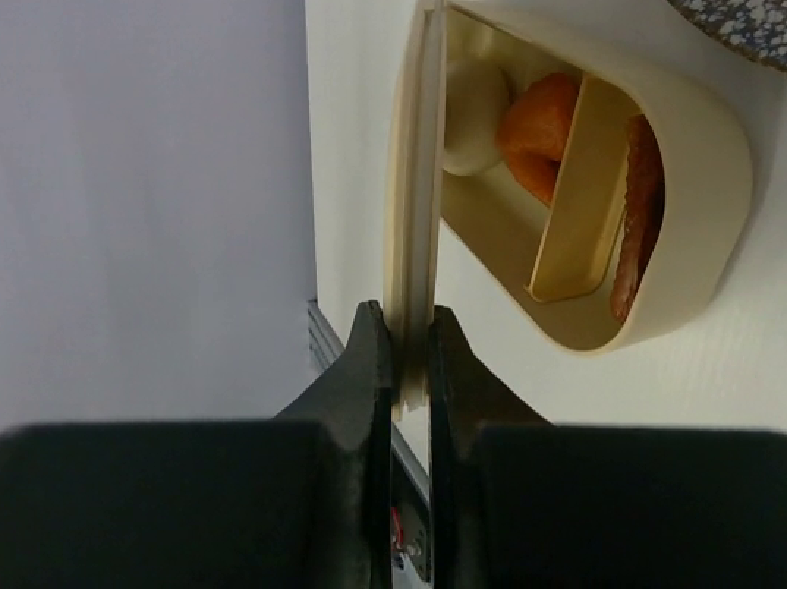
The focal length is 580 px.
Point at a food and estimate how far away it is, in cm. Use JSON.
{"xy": [534, 131], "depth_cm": 24.6}
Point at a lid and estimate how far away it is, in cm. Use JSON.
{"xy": [412, 197], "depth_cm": 11.5}
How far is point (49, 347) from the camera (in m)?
0.680
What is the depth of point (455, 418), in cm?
7.9
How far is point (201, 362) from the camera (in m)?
0.772
